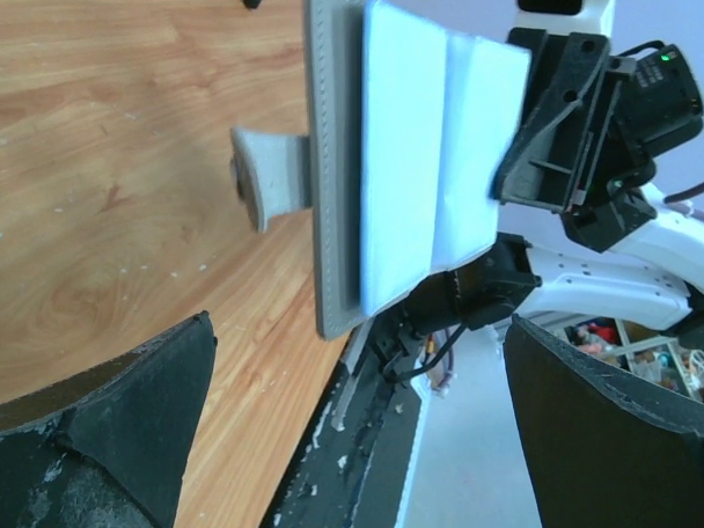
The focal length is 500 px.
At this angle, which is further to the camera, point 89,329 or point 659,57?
point 659,57

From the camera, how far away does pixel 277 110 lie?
19.94 inches

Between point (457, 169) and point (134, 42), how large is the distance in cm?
27.9

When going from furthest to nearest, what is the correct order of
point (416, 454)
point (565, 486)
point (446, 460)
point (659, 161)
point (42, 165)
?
1. point (659, 161)
2. point (446, 460)
3. point (416, 454)
4. point (42, 165)
5. point (565, 486)

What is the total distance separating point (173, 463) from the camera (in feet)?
0.383

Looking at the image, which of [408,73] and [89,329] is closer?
[408,73]

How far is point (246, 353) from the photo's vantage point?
344mm

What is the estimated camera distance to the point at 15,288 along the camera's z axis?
232 mm

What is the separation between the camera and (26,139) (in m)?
0.263

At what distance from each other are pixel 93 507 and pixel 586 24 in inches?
13.29

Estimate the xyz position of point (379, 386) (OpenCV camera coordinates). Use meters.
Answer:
(0.026, 0.117, 0.478)

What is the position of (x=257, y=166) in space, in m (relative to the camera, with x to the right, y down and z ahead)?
(-0.027, -0.028, 0.146)

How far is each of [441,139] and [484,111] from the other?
30 mm

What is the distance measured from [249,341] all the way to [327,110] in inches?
9.43

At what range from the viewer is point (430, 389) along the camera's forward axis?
0.572 m

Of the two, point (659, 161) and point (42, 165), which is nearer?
point (42, 165)

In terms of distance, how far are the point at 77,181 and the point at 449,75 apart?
0.212 metres

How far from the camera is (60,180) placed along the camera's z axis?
272 millimetres

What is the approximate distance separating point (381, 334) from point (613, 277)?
0.827 ft

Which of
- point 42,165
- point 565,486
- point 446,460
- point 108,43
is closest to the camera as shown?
point 565,486

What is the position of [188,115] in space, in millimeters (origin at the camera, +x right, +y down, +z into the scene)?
(-124, -113, 383)

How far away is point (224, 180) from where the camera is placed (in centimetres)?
39.4

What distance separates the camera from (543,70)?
0.285 m
